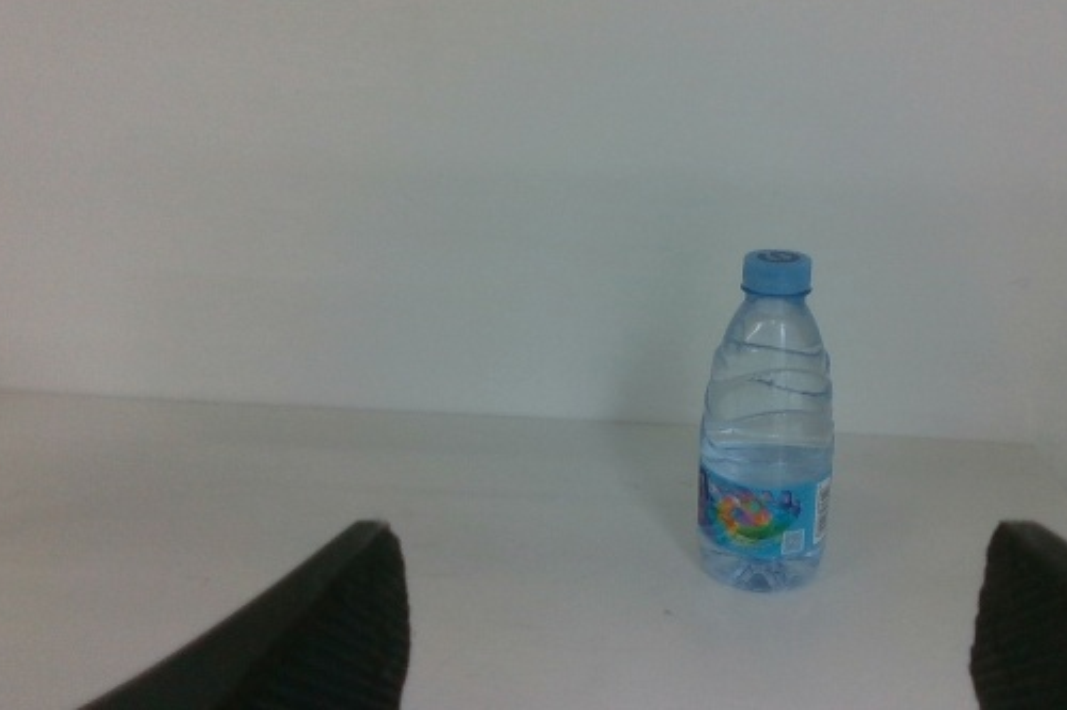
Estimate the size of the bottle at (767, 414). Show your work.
Physical span ≈ 16.9 cm
Endpoints: (760, 590), (775, 251)
Apparent span = √((775 - 760)² + (590 - 251)²) = 339 px
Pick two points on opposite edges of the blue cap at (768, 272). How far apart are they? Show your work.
Physical span ≈ 3.0 cm
Endpoints: (743, 272), (809, 272)
Apparent span = 809 - 743 = 66 px
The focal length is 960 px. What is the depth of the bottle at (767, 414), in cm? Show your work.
Depth = focal length · physical span / apparent span = 960 · 16.9 / 339 = 47.9 cm
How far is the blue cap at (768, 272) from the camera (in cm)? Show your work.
Depth = focal length · physical span / apparent span = 960 · 3.0 / 66 = 43.6 cm
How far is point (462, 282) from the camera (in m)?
0.659
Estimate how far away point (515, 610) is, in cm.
46.7
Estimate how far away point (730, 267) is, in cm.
63.9
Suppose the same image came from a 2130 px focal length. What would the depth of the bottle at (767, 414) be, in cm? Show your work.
Depth = focal length · physical span / apparent span = 2130 · 16.9 / 339 = 106.2 cm
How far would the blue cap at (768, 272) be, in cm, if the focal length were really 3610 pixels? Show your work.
Depth = focal length · physical span / apparent span = 3610 · 3.0 / 66 = 164.1 cm
